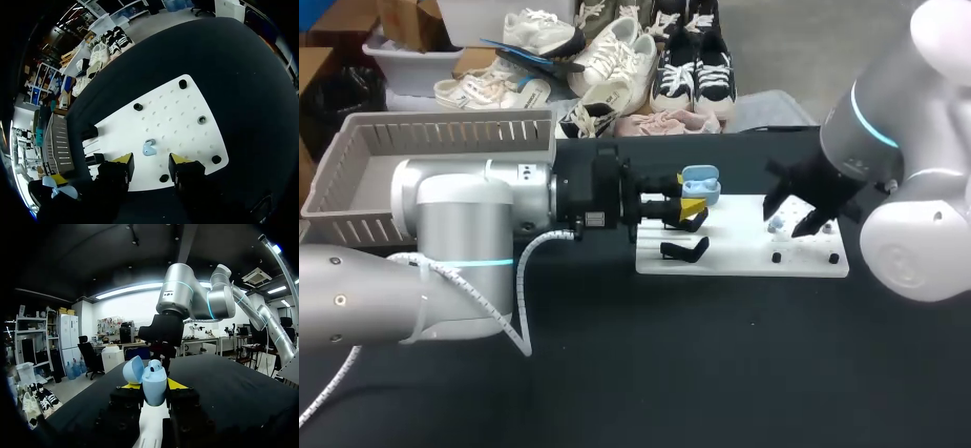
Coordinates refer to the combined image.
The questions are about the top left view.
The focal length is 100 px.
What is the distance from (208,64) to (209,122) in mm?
109

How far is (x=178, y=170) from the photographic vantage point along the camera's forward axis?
75 mm

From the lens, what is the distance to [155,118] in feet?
0.502

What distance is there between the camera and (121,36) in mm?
529

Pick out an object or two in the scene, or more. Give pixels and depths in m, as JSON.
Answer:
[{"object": "board", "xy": [177, 116], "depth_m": 0.141}]

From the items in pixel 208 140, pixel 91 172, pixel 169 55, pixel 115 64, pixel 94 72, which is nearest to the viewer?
pixel 208 140

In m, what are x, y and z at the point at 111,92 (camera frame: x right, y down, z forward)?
(-0.094, -0.059, 0.213)

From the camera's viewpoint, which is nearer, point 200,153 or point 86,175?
point 200,153

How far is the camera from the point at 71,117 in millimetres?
291

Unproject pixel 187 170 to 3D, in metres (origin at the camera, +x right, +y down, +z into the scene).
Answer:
(0.032, 0.046, 0.073)

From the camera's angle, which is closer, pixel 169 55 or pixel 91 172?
pixel 169 55

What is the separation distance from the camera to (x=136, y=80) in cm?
19.0

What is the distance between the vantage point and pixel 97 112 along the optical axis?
22.2cm

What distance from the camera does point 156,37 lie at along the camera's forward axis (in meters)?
0.200

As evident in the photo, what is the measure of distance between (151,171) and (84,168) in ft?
0.742

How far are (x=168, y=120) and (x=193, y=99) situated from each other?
0.050 metres

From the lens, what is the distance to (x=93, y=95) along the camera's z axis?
0.243 metres
